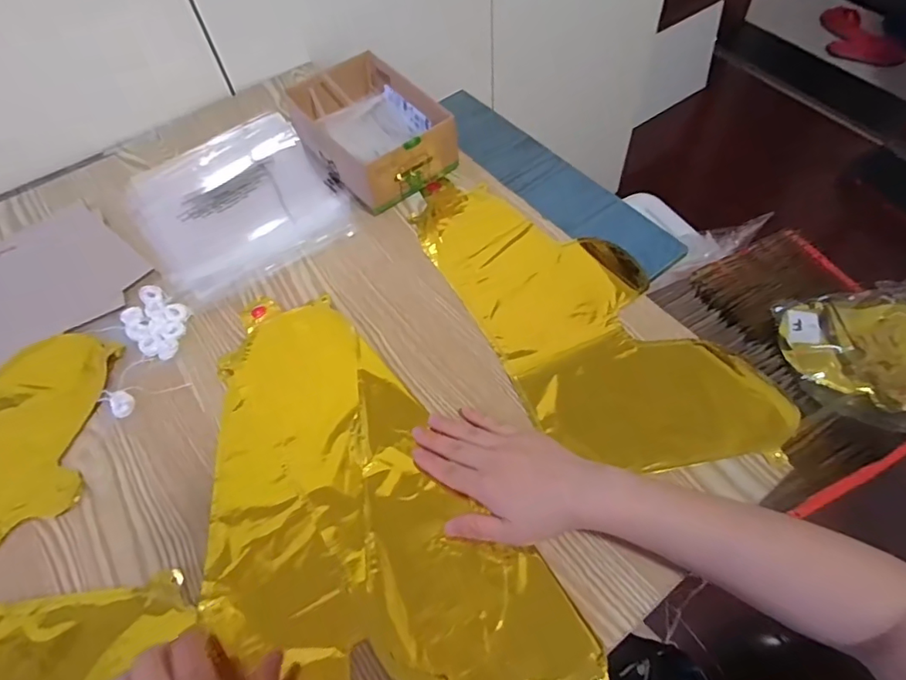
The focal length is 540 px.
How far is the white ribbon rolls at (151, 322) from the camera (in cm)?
53.7
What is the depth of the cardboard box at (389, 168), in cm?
62.0
